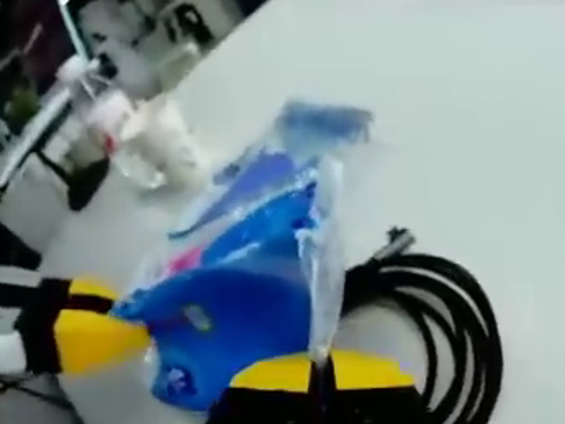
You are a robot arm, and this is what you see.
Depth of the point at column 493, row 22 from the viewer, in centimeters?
~28.1 cm

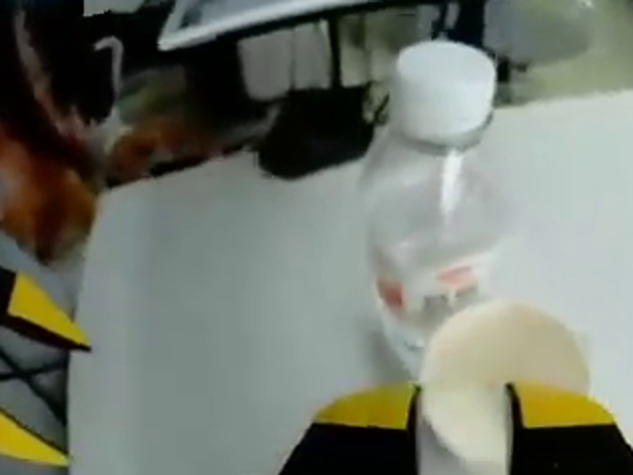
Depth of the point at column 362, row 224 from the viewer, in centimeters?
~31.1 cm

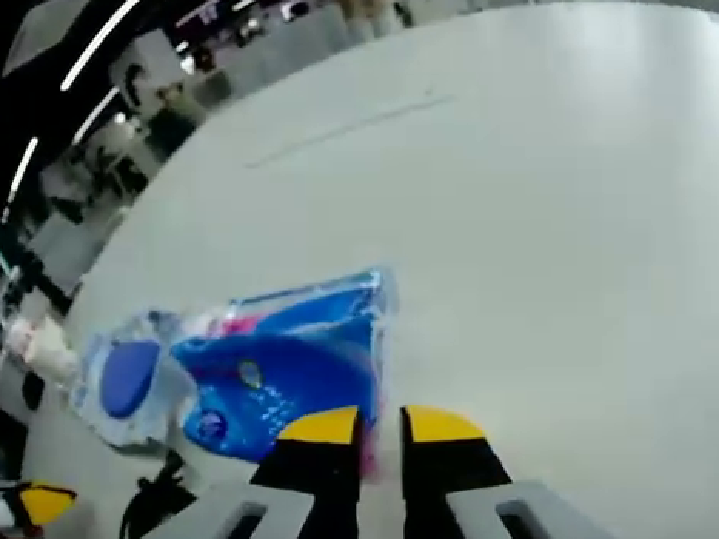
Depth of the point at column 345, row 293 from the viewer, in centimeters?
~18.9 cm

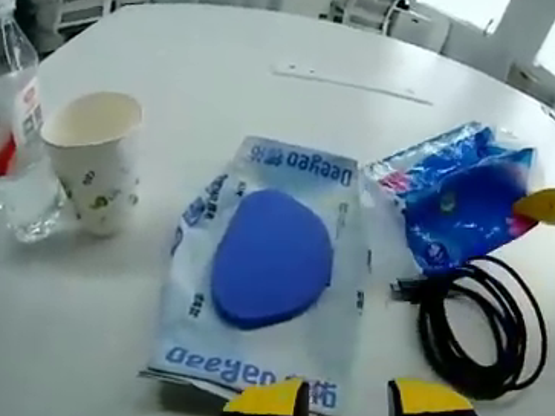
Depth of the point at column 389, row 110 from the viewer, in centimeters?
~45.6 cm

